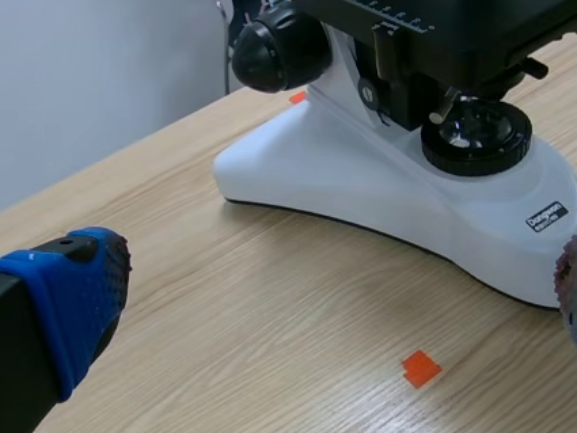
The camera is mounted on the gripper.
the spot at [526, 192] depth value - 308 mm
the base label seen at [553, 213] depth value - 301 mm
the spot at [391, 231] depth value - 371 mm
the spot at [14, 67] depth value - 1293 mm
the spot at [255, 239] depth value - 425 mm
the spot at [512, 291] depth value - 310 mm
